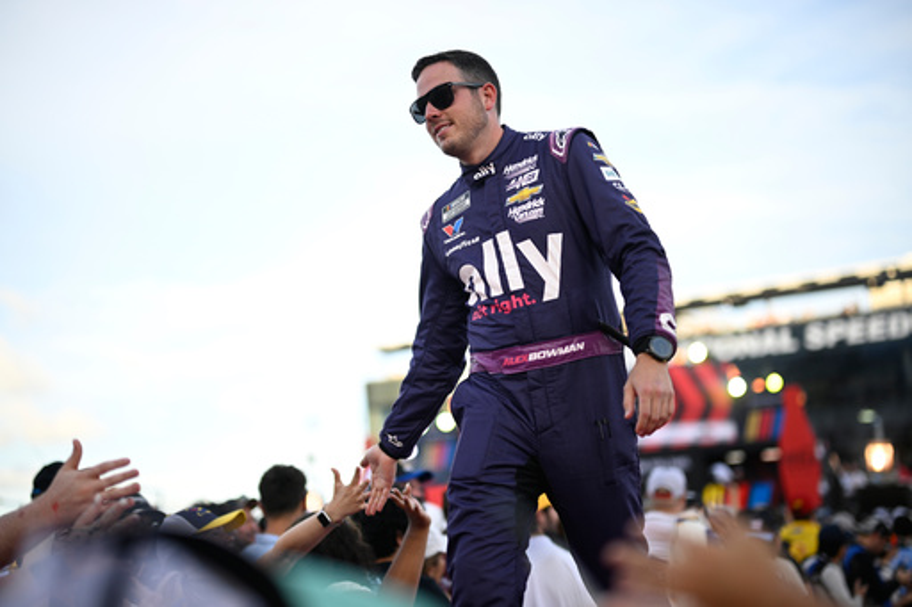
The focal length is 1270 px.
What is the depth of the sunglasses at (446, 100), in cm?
282.0
